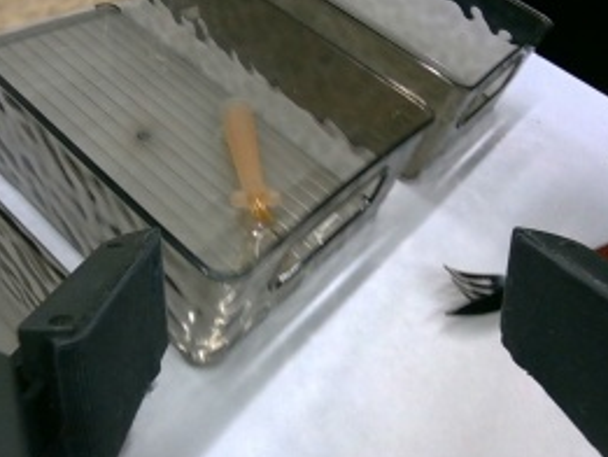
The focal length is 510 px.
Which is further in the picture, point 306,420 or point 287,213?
point 287,213

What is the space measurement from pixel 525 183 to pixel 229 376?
259mm

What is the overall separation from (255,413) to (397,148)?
0.434ft

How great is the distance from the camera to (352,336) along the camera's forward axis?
9.91 inches

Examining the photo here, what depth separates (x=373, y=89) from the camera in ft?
0.878

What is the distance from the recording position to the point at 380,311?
26.6 cm

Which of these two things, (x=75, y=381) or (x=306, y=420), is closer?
(x=75, y=381)

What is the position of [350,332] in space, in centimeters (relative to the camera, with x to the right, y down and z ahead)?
(2.3, 5.2, 25.3)

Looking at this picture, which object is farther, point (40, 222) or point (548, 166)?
point (548, 166)

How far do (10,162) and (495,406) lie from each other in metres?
0.261

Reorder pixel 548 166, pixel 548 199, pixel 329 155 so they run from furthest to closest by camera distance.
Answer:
pixel 548 166 → pixel 548 199 → pixel 329 155

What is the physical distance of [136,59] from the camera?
0.340m

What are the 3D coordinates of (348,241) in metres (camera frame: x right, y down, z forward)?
(0.025, 0.007, 0.289)

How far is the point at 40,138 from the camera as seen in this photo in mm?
198

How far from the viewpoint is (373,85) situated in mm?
266

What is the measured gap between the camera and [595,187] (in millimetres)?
384

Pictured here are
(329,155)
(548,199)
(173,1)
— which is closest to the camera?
(329,155)

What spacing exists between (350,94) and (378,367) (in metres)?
0.145

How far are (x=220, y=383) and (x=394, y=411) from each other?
0.081 metres

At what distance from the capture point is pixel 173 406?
0.209 m

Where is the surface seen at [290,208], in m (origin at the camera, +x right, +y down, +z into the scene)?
(-0.008, -0.011, 0.291)

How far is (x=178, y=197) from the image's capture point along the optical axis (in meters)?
0.275

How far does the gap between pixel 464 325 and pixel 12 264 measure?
0.712 ft
